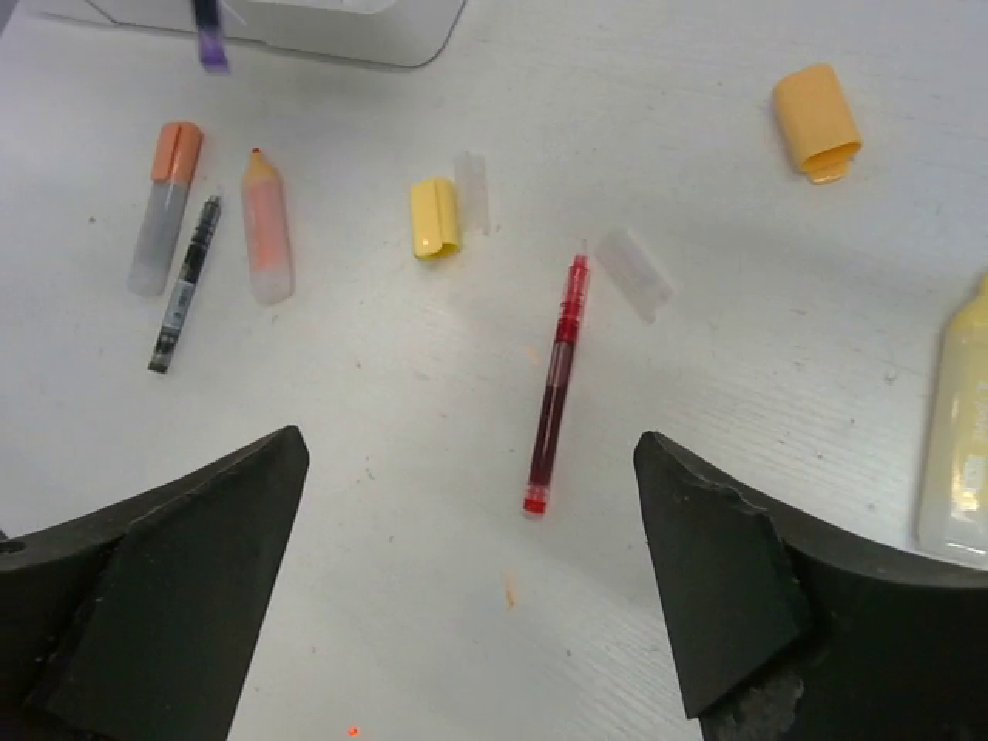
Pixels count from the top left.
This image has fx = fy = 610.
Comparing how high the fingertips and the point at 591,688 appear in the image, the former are higher.
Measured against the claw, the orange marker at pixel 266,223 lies left.
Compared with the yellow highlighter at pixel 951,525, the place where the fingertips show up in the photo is higher.
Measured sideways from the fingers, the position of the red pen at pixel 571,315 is 4.0 cm to the right.
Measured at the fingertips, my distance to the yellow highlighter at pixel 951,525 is 16.7 cm.
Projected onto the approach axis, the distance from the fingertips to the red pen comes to 10.9 cm.
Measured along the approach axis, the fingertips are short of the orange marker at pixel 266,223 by 20.3 cm.
